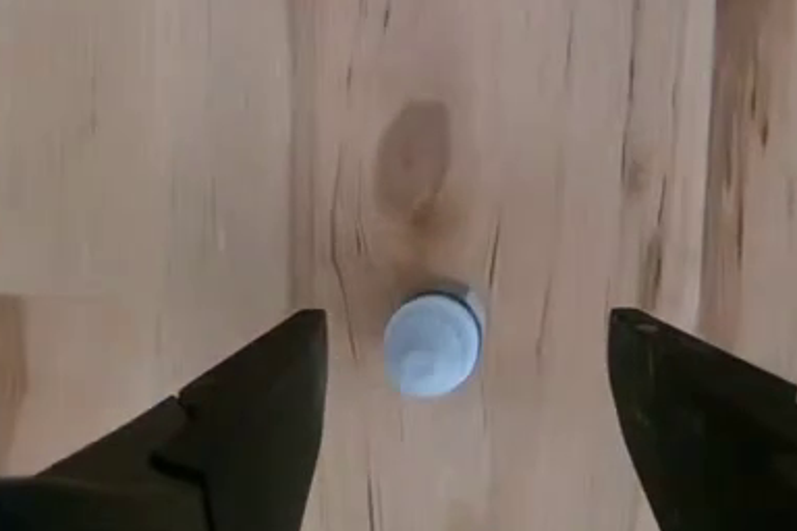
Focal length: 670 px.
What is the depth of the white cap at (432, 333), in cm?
12.5
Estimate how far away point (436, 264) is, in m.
0.16
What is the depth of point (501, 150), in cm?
15.5
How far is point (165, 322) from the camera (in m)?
0.17
